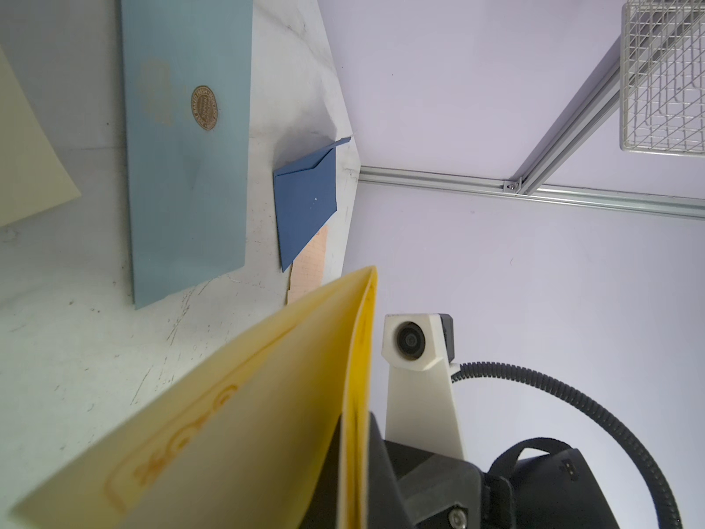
Could you figure out which of the spot at (208, 338) and the spot at (437, 128) is farther away?
Looks like the spot at (437, 128).
Work out how far the spot at (597, 61) is from the spot at (110, 78).
Estimated: 51.8 cm.
Estimate the distance between the camera and the spot at (363, 224).
75.2 cm or so.
What's the depth to the spot at (110, 78)?
That's 14.0 cm.
Please estimate how far the spot at (208, 338) lies from the spot at (686, 487).
They're about 89.4 cm apart.
distance camera the spot at (686, 487)
Estimated at 56.1 cm.
From this vantage point, how far off is the spot at (597, 61)?
Roughly 37.4 cm from the viewpoint.
